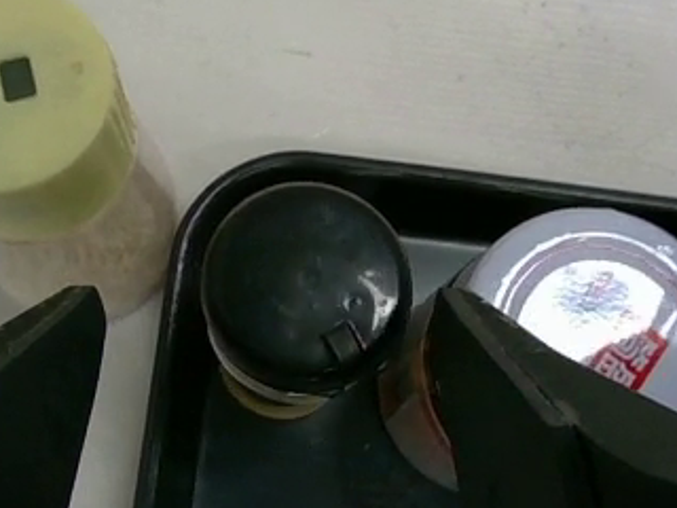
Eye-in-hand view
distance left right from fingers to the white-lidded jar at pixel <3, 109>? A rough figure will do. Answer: 52mm left.
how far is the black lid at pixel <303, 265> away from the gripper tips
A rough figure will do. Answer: 13mm.
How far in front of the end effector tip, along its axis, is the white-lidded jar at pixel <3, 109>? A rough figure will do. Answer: 36mm.
